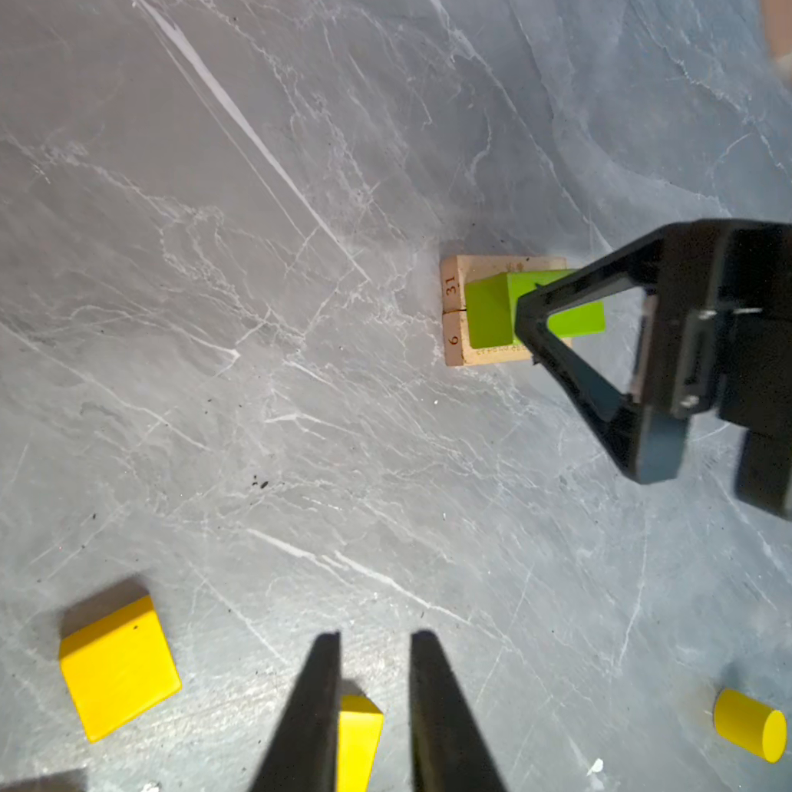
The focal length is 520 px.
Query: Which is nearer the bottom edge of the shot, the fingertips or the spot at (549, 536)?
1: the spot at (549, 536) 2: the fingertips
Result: 2
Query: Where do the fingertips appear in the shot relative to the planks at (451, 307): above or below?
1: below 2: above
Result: 1
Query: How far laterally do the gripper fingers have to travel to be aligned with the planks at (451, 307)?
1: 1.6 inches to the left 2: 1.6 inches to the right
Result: 2
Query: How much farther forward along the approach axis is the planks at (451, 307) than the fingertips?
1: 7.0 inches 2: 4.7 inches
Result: 1
